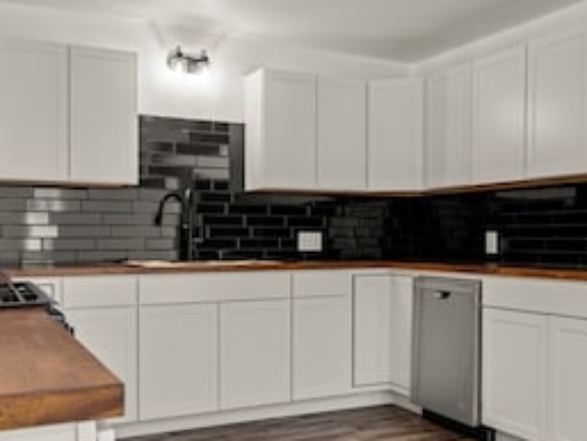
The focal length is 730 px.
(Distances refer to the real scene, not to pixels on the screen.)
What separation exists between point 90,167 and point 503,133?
2288 mm

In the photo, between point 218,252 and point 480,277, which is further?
point 218,252

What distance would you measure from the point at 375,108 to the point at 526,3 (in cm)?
117

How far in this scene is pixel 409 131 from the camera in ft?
15.8

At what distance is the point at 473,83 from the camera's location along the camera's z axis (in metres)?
4.26

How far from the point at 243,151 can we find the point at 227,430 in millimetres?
1753

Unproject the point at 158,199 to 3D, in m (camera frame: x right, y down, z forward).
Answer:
(-0.82, -0.12, 4.53)

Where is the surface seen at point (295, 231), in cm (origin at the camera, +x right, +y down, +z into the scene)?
(2, 8, 491)

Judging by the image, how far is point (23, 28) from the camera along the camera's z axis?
4.21 meters

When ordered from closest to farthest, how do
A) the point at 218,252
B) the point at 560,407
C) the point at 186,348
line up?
the point at 560,407
the point at 186,348
the point at 218,252

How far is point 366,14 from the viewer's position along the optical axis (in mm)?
4289

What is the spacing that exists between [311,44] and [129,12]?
4.16 feet

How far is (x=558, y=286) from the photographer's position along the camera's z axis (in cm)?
324

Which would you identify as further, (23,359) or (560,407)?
(560,407)

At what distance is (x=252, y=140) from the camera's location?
15.2ft

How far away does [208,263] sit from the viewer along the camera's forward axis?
14.2 ft

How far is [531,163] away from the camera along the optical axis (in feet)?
12.5

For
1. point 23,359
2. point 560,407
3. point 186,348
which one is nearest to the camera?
point 23,359

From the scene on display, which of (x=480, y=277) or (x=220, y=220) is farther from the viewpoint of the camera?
(x=220, y=220)

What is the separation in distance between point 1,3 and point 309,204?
220 cm

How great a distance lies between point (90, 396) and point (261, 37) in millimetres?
4126

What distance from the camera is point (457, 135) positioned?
4.41m

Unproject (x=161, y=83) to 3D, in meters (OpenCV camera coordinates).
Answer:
(-0.81, -0.84, 4.54)
